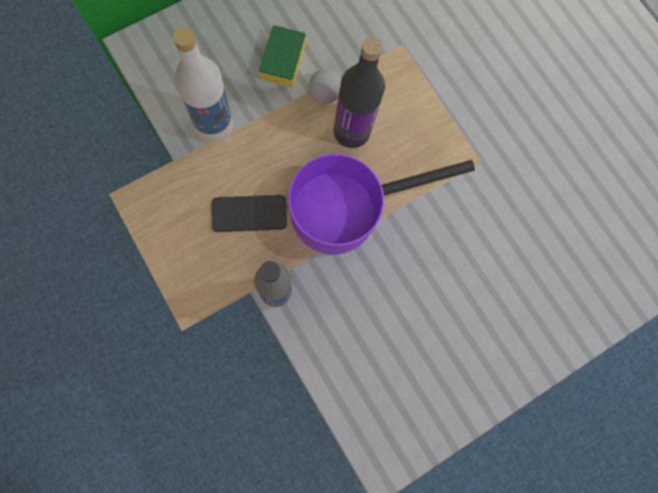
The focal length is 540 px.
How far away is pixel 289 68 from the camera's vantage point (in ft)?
3.543

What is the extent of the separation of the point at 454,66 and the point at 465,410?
2.274ft

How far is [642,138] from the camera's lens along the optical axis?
1.131 meters

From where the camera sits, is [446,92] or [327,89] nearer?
[327,89]

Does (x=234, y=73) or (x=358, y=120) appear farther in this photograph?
(x=234, y=73)

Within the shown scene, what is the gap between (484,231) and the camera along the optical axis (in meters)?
1.069

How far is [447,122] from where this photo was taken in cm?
111.2

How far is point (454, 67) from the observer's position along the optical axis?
3.744ft

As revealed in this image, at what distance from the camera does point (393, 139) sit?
3.601 feet

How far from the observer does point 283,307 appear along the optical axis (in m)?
1.015

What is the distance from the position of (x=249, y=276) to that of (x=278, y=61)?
43.3cm

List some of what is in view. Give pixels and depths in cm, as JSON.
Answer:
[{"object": "bottle", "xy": [360, 97], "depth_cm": 89.3}, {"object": "phone", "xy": [249, 213], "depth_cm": 104.0}, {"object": "sponge", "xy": [283, 55], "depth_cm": 108.5}]

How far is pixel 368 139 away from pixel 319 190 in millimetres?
147

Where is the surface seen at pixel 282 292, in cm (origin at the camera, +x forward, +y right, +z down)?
(87.1, -7.5, 7.3)

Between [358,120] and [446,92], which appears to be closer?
[358,120]

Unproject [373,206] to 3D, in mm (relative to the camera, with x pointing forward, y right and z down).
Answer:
(1056, 87, -77)

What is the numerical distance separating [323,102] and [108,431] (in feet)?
3.969

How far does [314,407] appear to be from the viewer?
1.688m
